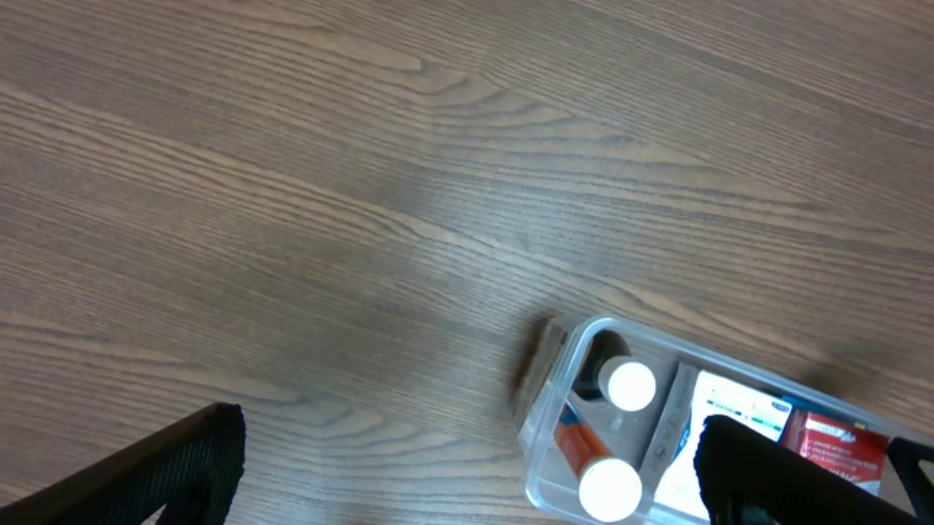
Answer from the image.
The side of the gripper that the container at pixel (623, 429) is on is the right.
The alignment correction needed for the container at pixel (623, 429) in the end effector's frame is 13.1 cm right and 23.1 cm down.
